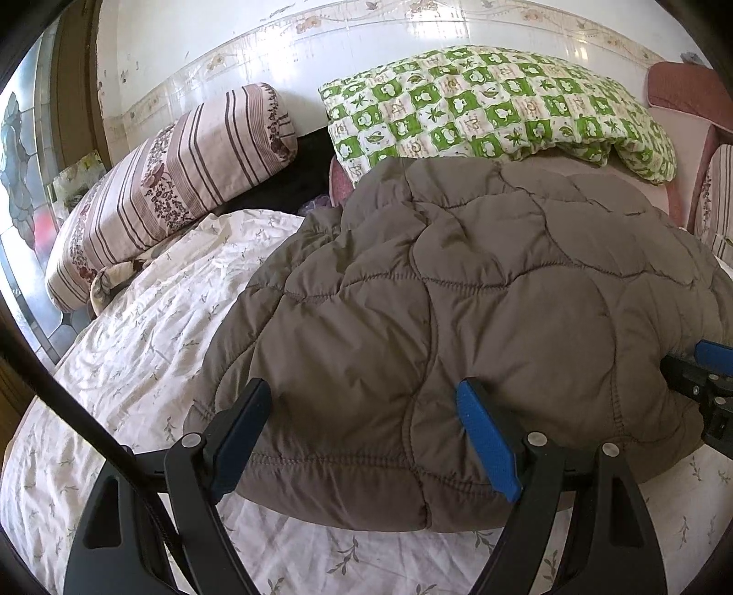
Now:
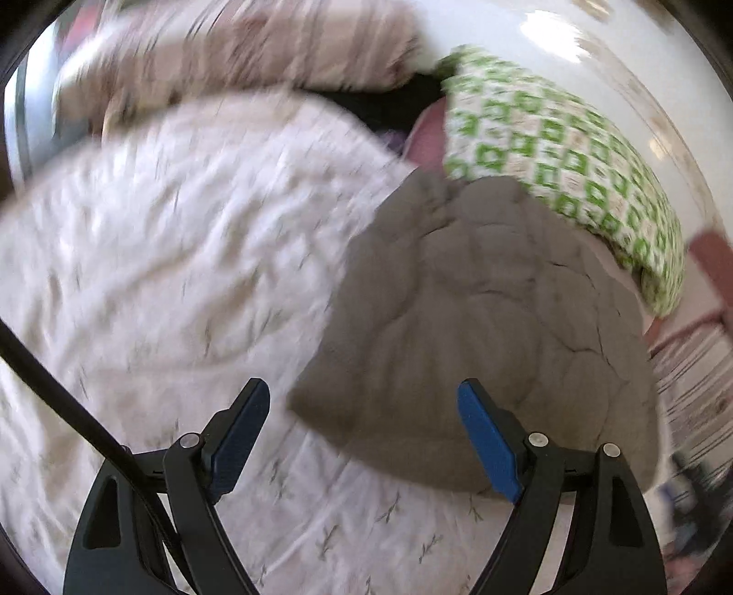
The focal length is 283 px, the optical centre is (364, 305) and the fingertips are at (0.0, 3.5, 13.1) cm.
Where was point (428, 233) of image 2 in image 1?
[301, 262]
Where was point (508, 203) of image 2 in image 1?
[379, 184]
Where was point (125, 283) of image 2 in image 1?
[118, 409]
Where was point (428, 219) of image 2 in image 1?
[301, 251]
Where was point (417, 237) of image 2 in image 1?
[286, 273]
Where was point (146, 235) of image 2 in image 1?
[132, 371]
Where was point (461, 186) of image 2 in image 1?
[346, 201]
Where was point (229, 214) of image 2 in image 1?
[187, 331]
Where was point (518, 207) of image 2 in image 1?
[391, 180]
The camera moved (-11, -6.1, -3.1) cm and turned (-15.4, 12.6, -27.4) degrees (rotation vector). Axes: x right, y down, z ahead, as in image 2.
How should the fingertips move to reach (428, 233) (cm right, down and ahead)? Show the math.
Match in image 1: (301, 262)
Lens distortion: small
With the camera's turn undone = (301, 262) rotated by (15.4, -12.6, 27.4) degrees = (276, 129)
Shift in x = 276 - 428 = -152 px
Pixels from centre = 276 - 364 = -88 px
Depth = (focal length · move right - pixels from centre · move ahead) / shift = (283 · (-11) - (-88) · (-3.1)) / (-152) = (-3113 - 272.8) / (-152) = -3385.8 / (-152) = 22.3 cm
Right of the camera ≈ 5.2 cm
Down from the camera ≈ -5.9 cm
From the fingertips = (right, down, depth) - fingertips = (5.2, -5.9, 22.3) - (0.0, 3.5, 13.1) = (5.2, -9.4, 9.2) cm
If I closed now, would that point be between the fingertips? no
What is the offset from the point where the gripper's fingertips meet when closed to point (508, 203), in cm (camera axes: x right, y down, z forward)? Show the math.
Match in image 1: (379, 184)
Lens distortion: too large to triangulate
Estimated depth ≈ 24.3 cm
Right of the camera ≈ 14.4 cm
Down from the camera ≈ -10.2 cm
From the fingertips = (right, down, depth) - fingertips = (14.4, -10.2, 24.3) - (0.0, 3.5, 13.1) = (14.4, -13.7, 11.2) cm
If I closed now, would that point be between the fingertips? no
